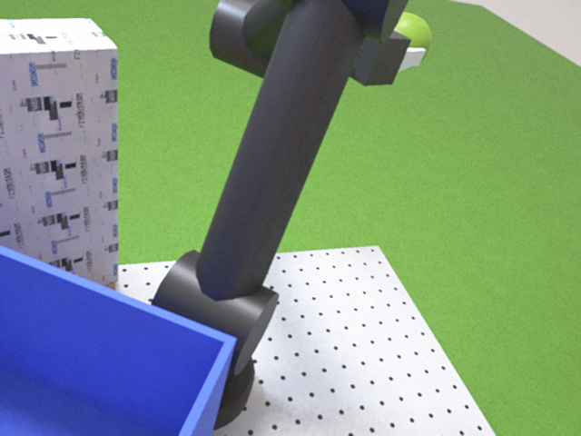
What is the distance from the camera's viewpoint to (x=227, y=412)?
43.3 cm

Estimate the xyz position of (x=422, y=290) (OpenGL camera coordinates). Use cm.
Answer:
(46.4, -25.4, -167.6)

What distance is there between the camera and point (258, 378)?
0.501 metres

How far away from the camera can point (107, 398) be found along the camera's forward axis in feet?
1.368

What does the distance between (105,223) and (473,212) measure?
1935 millimetres

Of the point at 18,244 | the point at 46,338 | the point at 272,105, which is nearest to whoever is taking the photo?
the point at 272,105

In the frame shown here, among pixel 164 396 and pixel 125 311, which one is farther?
pixel 164 396

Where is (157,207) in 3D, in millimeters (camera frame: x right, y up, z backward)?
(-471, 37, -1690)

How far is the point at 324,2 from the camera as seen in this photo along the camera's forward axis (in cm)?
31.1

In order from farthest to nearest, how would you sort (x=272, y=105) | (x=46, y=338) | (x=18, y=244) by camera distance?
1. (x=18, y=244)
2. (x=46, y=338)
3. (x=272, y=105)

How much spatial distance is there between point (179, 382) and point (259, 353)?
0.165 metres

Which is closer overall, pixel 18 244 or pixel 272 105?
pixel 272 105

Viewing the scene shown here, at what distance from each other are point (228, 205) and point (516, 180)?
2432mm

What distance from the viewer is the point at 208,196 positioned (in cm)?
179.9

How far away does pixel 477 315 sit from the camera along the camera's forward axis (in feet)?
5.384

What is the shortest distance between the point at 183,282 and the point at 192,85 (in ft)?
7.310

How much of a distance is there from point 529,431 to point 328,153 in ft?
4.489

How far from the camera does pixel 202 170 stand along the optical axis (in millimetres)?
1917

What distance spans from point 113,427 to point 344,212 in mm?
1555

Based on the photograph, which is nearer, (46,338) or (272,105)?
(272,105)

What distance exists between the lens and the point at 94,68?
377mm

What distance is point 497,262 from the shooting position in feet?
6.224

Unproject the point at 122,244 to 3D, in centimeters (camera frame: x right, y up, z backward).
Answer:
(-53.7, -8.5, -152.0)
